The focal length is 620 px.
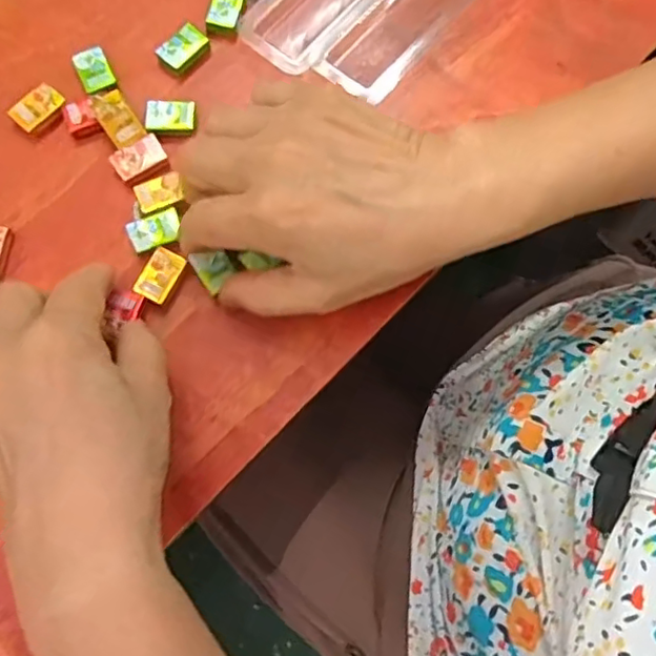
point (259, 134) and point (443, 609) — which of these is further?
point (443, 609)

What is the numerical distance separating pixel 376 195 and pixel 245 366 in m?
0.107

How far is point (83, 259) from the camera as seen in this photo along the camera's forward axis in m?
0.312

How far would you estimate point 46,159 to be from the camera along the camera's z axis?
1.049ft

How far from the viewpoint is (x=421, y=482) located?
35.3 cm

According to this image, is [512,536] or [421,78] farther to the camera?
[421,78]

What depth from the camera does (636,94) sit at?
264 mm

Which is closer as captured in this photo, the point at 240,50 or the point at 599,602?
the point at 599,602

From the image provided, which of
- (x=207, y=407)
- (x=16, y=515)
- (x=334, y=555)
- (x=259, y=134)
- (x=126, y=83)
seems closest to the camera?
(x=16, y=515)

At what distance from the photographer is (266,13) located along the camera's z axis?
33.5 centimetres

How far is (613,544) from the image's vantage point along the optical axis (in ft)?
0.725

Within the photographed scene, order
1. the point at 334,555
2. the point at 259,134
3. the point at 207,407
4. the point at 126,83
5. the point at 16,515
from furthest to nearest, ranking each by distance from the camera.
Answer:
the point at 334,555
the point at 126,83
the point at 207,407
the point at 259,134
the point at 16,515

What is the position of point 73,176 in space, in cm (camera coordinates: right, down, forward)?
(-13.1, -7.8, 32.0)

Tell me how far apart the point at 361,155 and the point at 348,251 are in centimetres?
3.9

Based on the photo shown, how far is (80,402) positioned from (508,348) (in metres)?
0.276

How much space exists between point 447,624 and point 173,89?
1.032 ft

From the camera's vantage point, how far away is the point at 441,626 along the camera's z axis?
1.073ft

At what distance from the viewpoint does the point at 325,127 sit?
9.75 inches

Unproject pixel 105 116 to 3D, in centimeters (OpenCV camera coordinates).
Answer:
(-11.1, -10.6, 31.2)

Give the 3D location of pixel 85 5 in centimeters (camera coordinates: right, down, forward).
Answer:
(-13.3, -17.7, 34.3)

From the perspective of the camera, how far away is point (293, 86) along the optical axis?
0.868ft

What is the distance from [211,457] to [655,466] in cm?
18.3

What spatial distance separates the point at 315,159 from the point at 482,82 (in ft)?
0.483
